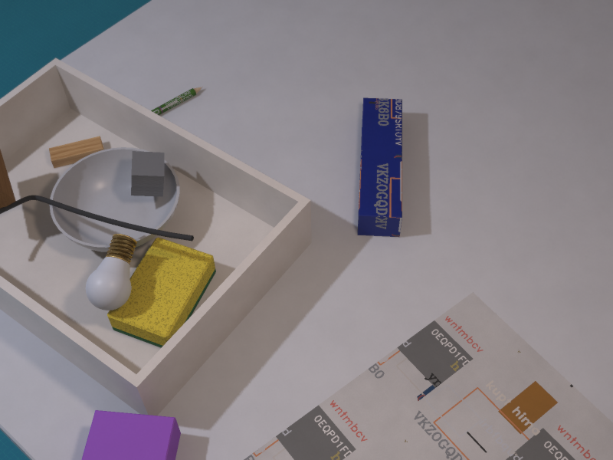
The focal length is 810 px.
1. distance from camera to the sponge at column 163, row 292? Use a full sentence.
The sponge at column 163, row 292 has a depth from the camera of 81.9cm.
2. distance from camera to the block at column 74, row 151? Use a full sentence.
The block at column 74, row 151 has a depth from the camera of 95.9cm.
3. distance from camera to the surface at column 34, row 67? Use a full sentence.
The surface at column 34, row 67 has a depth from the camera of 197.1cm.
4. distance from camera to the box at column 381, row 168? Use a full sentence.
The box at column 381, row 168 has a depth from the camera of 90.9cm.
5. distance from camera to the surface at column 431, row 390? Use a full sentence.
The surface at column 431, row 390 has a depth from the camera of 78.5cm.
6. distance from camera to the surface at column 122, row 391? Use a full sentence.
The surface at column 122, row 391 has a depth from the camera of 75.4cm.
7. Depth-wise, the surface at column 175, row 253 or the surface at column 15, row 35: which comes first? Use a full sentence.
Out of the surface at column 175, row 253 and the surface at column 15, row 35, closest to the camera is the surface at column 175, row 253.
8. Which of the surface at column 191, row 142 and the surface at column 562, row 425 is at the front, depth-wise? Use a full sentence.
Of the surface at column 191, row 142 and the surface at column 562, row 425, nearest the camera position is the surface at column 562, row 425.
